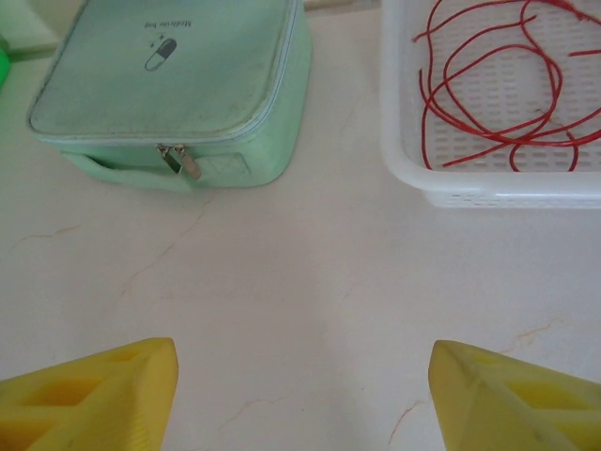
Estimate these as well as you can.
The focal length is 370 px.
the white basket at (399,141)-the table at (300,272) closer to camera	the white basket
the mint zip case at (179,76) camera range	33.3 centimeters
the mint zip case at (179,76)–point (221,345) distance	24.1 centimeters
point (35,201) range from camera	43.0 centimeters
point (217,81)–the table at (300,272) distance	18.1 centimeters
